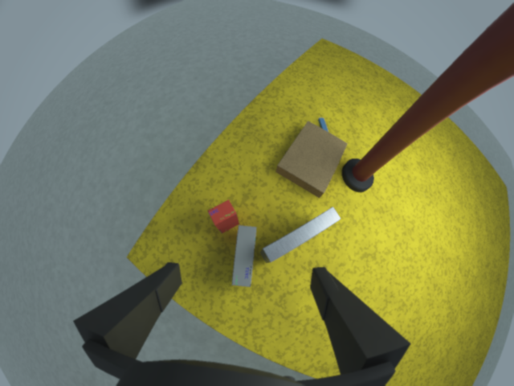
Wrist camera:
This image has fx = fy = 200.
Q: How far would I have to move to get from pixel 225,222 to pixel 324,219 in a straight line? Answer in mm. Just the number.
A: 174
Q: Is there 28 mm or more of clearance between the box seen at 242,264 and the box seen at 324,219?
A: No
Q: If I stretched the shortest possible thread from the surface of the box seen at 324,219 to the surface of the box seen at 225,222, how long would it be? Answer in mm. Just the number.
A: 74
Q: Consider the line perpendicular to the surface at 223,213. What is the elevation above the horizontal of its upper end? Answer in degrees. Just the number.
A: 89
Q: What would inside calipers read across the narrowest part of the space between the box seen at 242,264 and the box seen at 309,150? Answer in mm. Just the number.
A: 147
